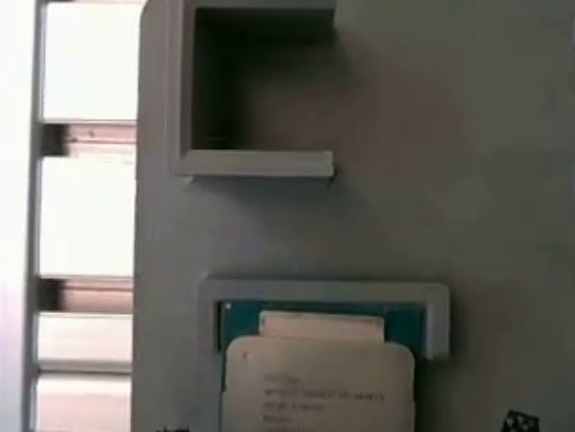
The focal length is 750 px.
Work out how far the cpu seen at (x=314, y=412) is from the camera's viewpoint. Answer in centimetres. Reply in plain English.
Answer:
The camera is separated from the cpu seen at (x=314, y=412) by 17.1 cm.
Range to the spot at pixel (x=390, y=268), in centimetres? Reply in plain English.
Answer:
From where the picture was taken, the spot at pixel (x=390, y=268) is about 18.5 cm away.
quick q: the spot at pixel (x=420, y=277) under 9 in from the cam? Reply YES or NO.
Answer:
YES
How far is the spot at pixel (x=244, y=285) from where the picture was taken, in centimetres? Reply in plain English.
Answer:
The distance between the lens and the spot at pixel (x=244, y=285) is 17.5 cm.
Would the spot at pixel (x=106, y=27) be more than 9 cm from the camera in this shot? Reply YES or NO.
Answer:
YES
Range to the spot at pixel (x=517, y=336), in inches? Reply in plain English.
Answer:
The spot at pixel (x=517, y=336) has a depth from the camera of 7.3 in.
